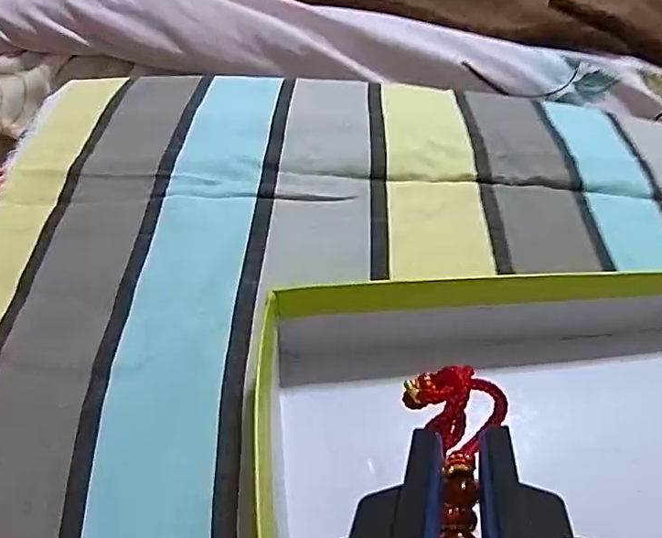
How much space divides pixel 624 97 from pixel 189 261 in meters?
0.416

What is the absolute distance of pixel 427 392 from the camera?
13.2 cm

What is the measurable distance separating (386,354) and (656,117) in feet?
1.352

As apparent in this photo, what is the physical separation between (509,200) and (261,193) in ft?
0.380

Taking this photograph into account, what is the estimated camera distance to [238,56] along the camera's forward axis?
46.7cm

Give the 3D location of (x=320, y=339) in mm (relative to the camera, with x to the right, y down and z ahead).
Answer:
(-4, 23, 185)

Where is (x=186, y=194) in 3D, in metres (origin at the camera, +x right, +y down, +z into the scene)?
(-0.068, -0.034, 0.252)

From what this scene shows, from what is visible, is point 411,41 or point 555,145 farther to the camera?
point 411,41

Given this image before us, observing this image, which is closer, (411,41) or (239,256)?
(239,256)

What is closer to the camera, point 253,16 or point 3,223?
point 3,223

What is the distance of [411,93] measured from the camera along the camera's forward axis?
1.047 feet

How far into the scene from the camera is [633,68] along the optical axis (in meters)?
0.466

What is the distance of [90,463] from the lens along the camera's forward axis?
6.49 inches

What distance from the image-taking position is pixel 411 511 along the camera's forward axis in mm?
80

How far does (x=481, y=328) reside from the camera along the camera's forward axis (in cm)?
18.9

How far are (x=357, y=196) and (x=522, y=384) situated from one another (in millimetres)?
116

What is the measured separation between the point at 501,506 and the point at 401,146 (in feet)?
0.721

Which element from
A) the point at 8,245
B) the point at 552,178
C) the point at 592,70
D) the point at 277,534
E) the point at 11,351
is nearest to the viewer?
the point at 277,534

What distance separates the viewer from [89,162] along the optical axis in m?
0.269

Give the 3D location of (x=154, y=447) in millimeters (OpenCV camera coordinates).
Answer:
(-59, 56, 170)

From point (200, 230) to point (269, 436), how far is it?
0.378 feet

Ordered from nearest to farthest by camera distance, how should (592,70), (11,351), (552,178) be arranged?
(11,351) < (552,178) < (592,70)

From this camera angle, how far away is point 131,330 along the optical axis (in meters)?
0.202
